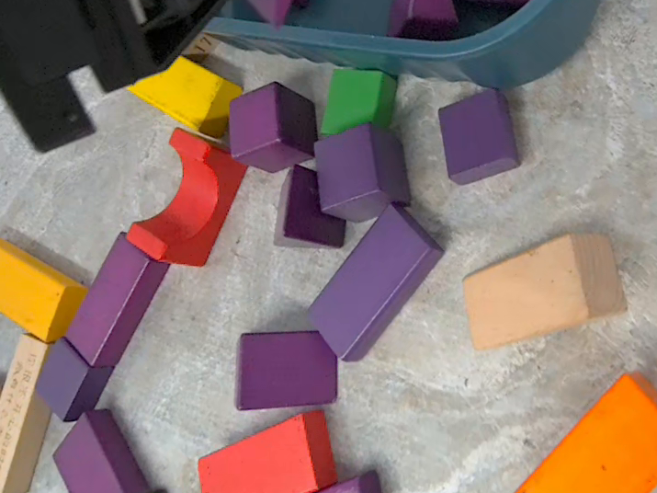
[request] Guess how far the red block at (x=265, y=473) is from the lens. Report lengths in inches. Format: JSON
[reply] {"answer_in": 12}
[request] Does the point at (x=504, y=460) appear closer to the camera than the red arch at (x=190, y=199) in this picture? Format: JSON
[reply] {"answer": true}
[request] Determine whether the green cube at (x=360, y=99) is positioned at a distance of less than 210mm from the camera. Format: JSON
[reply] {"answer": false}
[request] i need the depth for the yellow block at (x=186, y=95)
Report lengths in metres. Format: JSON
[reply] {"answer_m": 0.36}
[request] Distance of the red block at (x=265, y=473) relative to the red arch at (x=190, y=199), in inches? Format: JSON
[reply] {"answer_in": 5}
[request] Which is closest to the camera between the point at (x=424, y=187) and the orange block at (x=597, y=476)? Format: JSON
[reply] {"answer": "orange block at (x=597, y=476)"}
